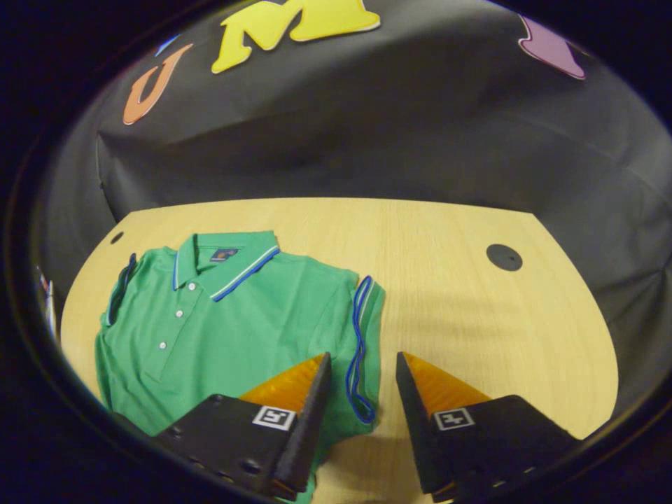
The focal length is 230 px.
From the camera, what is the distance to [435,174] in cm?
32.9

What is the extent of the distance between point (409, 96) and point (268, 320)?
37.2 centimetres

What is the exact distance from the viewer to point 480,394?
69 millimetres

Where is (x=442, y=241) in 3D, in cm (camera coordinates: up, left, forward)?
(1.6, -13.3, 26.0)

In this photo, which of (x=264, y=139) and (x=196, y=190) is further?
(x=196, y=190)

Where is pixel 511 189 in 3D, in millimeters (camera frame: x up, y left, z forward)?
(133, -307, 295)

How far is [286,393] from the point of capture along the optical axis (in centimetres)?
8.9

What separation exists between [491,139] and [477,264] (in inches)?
9.35

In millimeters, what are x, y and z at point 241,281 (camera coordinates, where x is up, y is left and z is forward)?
(-34, 103, 226)

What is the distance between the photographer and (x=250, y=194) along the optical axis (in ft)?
1.475

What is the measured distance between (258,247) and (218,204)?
231 millimetres

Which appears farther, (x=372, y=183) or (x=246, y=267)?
(x=372, y=183)

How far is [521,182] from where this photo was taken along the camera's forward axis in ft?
0.903

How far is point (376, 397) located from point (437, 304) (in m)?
0.112

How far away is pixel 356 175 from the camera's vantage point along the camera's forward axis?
0.369m

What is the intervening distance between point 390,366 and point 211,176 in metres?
0.523

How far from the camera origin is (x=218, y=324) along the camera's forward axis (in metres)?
0.182

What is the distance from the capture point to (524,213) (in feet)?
0.989

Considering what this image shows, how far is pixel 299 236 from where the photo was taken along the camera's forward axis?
0.953 feet

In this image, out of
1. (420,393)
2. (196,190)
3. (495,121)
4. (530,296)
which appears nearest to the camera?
(420,393)

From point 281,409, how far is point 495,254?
0.943ft

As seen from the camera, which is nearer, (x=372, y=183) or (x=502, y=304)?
(x=502, y=304)

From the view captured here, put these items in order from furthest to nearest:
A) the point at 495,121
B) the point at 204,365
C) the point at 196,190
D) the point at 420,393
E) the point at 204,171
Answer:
the point at 196,190
the point at 204,171
the point at 495,121
the point at 204,365
the point at 420,393
